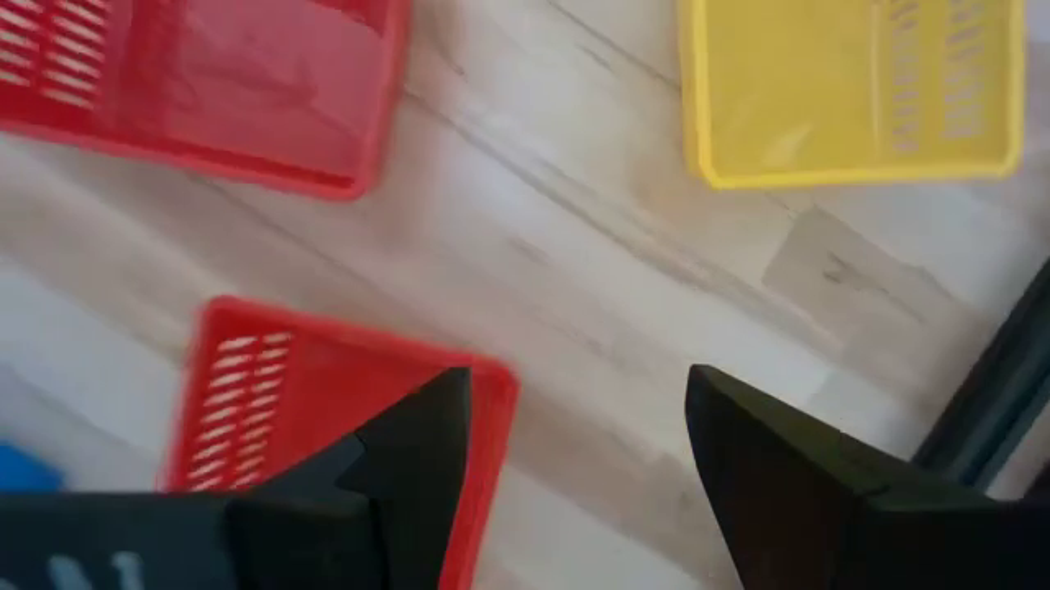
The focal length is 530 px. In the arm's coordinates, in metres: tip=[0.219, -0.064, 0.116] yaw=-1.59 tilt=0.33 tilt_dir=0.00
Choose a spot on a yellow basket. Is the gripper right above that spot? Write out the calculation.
Yellow basket: pixel (847, 90)
Where the gripper would land: (554, 330)
Error right in the picture ≈ 0.130 m
Error up in the picture ≈ 0.109 m
Picture right, in the arm's axes = (cos(yaw), sin(yaw)) = (cos(-1.59), sin(-1.59)) = (-0.019, -1.000)
Picture up, in the arm's axes = (-sin(yaw), cos(yaw)) = (1.000, -0.019)
Move = error right × picture right + error up × picture up = 0.130 × (-0.019, -1.000) + 0.109 × (1.000, -0.019) = (0.107, -0.132) m
New position = tip + move = (0.219, -0.064) + (0.107, -0.132) = (0.326, -0.196) m
Distance to move = √(0.107² + (-0.132)²) = 0.170 m
Lined up (within 0.02 m)? 0.170 ≥ 0.02, so no
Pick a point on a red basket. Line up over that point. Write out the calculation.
Red basket: pixel (232, 89)
Where the gripper would land: (554, 330)
Error right in the picture ≈ -0.143 m
Error up in the picture ≈ 0.106 m
Picture right, in the arm's axes = (cos(yaw), sin(yaw)) = (cos(-1.59), sin(-1.59)) = (-0.019, -1.000)
Picture up, in the arm's axes = (-sin(yaw), cos(yaw)) = (1.000, -0.019)
Move = error right × picture right + error up × picture up = -0.143 × (-0.019, -1.000) + 0.106 × (1.000, -0.019) = (0.109, 0.141) m
New position = tip + move = (0.219, -0.064) + (0.109, 0.141) = (0.328, 0.077) m
Distance to move = √(0.109² + 0.141²) = 0.178 m
Lined up to begin with (within 0.02 m)? 0.178 ≥ 0.02, so no
